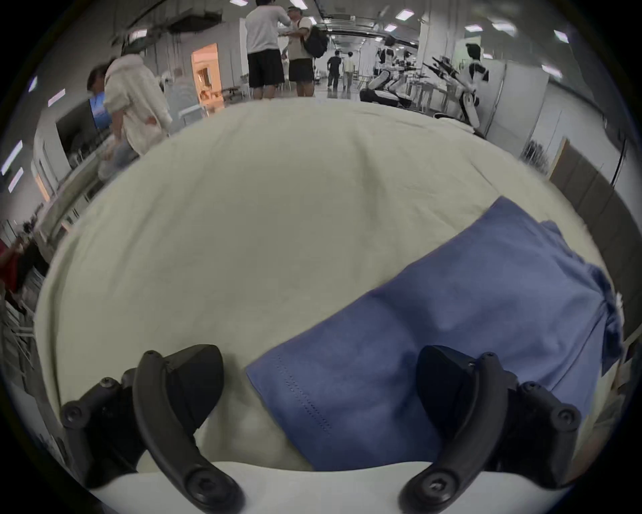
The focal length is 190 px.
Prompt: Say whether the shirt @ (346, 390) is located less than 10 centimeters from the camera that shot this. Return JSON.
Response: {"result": true}

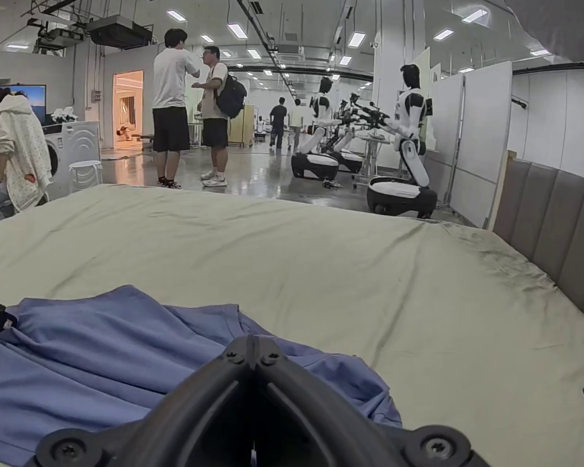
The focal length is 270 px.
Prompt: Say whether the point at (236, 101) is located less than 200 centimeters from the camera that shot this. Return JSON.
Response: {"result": false}

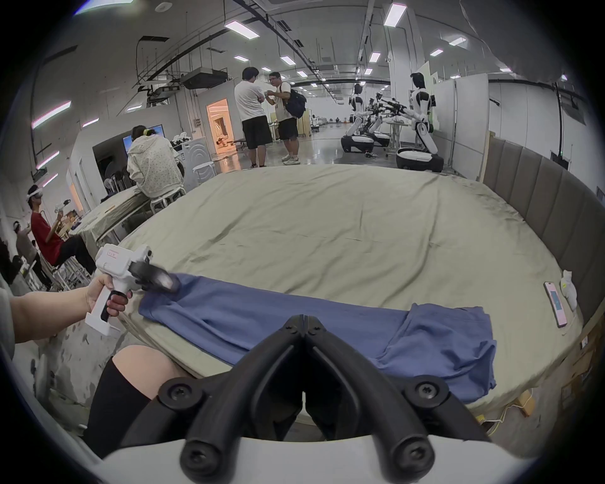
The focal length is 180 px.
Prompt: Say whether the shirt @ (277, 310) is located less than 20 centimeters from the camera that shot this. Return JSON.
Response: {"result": false}

